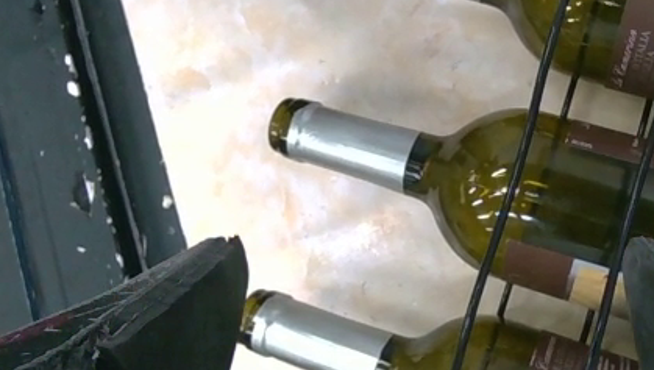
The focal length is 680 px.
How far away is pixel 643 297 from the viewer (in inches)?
4.96

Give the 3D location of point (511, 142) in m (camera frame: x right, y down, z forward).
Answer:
(0.075, -0.017, 0.266)

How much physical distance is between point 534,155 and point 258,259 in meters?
0.182

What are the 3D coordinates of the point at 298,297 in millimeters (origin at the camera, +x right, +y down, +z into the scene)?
(-13, 60, 374)

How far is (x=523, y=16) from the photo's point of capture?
27.6cm

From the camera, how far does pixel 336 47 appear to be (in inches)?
14.77

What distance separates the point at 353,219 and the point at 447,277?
5.9 cm

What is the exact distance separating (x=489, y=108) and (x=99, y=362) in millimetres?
279

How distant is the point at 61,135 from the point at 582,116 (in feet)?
1.004

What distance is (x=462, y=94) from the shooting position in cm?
34.7

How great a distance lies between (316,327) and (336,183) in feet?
0.297

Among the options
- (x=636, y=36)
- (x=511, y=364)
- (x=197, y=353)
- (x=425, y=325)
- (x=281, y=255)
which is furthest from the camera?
(x=281, y=255)

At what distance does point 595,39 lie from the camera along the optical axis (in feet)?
0.832

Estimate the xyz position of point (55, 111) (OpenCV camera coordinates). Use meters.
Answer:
(-0.160, -0.045, 0.439)

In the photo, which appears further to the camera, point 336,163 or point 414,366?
point 336,163

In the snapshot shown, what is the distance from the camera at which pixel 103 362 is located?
95 mm

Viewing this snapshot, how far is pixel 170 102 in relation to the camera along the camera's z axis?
413 mm

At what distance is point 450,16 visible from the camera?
35.1 cm

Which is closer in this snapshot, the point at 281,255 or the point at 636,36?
the point at 636,36

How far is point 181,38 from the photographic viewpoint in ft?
1.355

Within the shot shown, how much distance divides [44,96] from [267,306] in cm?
22.1

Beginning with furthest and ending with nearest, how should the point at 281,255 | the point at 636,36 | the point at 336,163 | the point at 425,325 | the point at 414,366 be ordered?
the point at 281,255
the point at 425,325
the point at 336,163
the point at 414,366
the point at 636,36

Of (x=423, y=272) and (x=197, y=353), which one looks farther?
(x=423, y=272)
